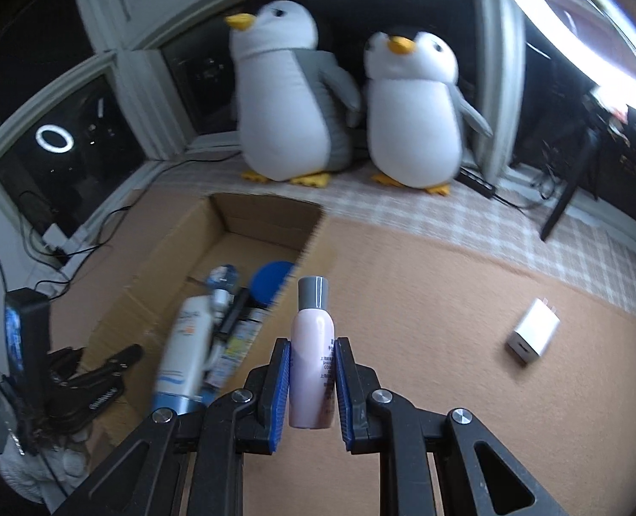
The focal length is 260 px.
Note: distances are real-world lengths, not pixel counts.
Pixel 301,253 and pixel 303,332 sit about 7.0in from each other.
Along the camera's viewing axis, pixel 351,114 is 12.4in out.
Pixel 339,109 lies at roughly 12.5in from the camera.
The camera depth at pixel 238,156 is 19.6in.
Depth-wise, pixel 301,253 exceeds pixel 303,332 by 6.8in.
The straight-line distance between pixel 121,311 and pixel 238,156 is 15.3in.
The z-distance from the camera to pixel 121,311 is 8.6in.
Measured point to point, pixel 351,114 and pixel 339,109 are 0.7in apart.
